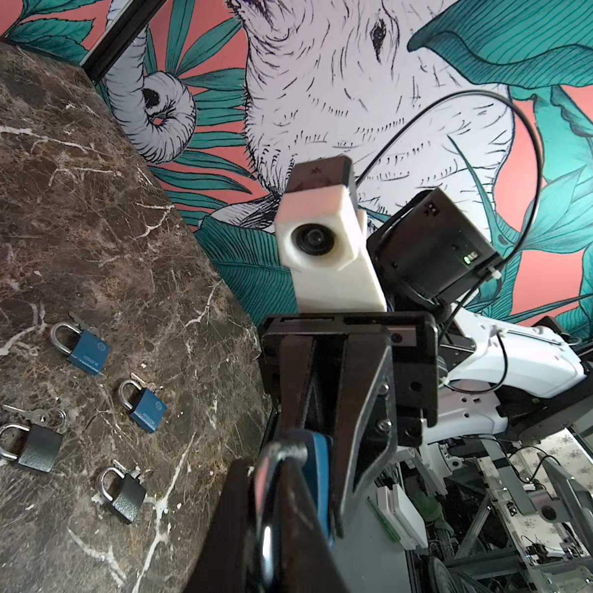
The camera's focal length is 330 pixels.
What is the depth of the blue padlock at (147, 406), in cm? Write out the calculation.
Physical size ≈ 6.2 cm
Opposite edges: (123, 382), (161, 420)
Size in the image = √((161 - 123)² + (420 - 382)²) = 54 px
Depth = focal length · physical size / size in the image = 330 · 6.2 / 54 = 37.9 cm
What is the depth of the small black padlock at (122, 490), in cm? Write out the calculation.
Physical size ≈ 5.1 cm
Opposite edges: (102, 470), (140, 508)
Size in the image = √((140 - 102)² + (508 - 470)²) = 54 px
Depth = focal length · physical size / size in the image = 330 · 5.1 / 54 = 31.2 cm
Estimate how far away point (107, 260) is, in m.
0.465
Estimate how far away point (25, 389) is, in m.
0.305
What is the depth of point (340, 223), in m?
0.141
